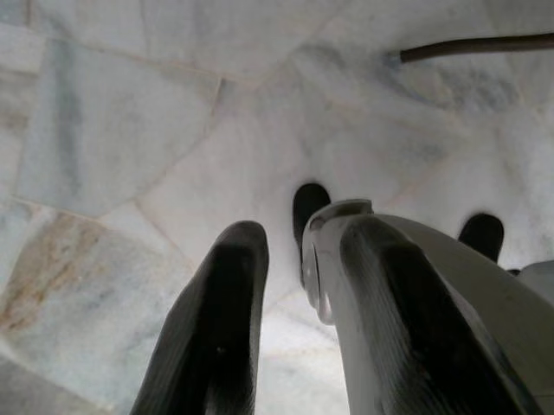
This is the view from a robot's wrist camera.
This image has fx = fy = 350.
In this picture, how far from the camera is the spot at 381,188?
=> 638 millimetres
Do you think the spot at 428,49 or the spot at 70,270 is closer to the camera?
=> the spot at 428,49
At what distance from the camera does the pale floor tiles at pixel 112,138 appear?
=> 664 millimetres
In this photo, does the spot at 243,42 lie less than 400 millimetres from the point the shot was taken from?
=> no
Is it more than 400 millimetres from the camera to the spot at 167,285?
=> yes
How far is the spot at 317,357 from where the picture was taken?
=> 655 millimetres
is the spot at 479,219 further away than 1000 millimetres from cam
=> no
